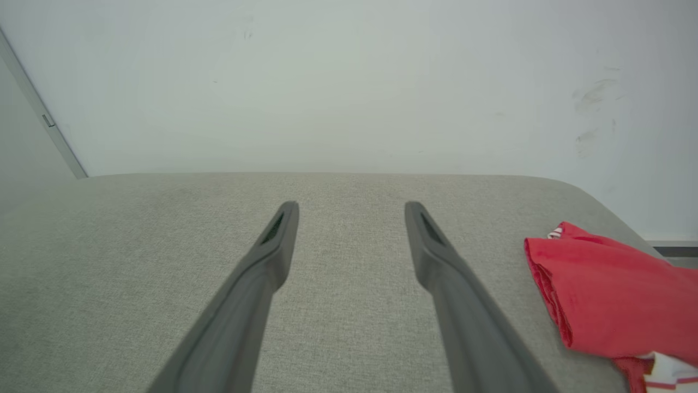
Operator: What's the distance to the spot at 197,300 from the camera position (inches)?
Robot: 10.8 inches
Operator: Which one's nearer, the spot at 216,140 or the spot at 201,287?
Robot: the spot at 201,287
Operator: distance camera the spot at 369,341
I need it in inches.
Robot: 9.2 inches
